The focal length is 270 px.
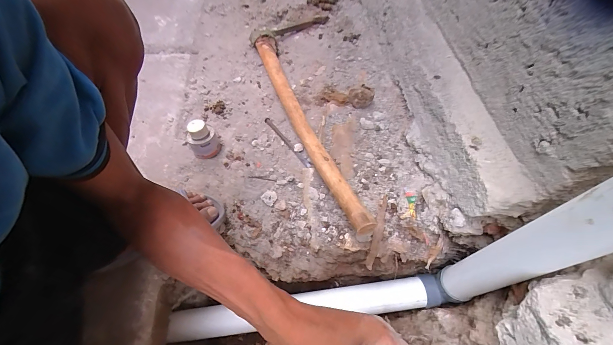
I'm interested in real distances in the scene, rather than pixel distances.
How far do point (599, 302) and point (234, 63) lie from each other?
3.129 ft

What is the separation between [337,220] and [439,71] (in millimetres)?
365

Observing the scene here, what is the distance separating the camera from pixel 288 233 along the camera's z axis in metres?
0.559

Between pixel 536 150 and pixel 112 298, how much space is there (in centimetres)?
71.1

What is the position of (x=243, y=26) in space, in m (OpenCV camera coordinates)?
(-0.236, -0.547, 1.019)

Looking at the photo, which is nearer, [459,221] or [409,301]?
[459,221]

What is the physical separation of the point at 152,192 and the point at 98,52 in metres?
0.154

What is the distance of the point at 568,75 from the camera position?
334 mm

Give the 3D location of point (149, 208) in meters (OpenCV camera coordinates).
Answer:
(-0.178, 0.041, 0.308)

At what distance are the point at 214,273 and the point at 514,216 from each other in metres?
0.427

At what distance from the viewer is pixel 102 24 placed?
0.827ft

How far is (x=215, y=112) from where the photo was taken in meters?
0.762

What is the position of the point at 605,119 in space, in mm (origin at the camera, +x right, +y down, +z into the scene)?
(327, -58, 297)

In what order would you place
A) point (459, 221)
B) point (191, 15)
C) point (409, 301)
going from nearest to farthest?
point (459, 221) < point (409, 301) < point (191, 15)

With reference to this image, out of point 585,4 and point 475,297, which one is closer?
point 585,4

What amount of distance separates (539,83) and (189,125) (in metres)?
0.635

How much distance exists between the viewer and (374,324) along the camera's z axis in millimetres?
231

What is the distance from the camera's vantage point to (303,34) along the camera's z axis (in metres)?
0.919

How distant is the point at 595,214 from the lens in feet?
0.858

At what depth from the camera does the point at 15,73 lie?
178mm

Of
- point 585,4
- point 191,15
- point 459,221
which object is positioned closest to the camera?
point 585,4

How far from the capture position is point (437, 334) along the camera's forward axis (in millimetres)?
474

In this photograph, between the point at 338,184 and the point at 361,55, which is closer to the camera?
the point at 338,184
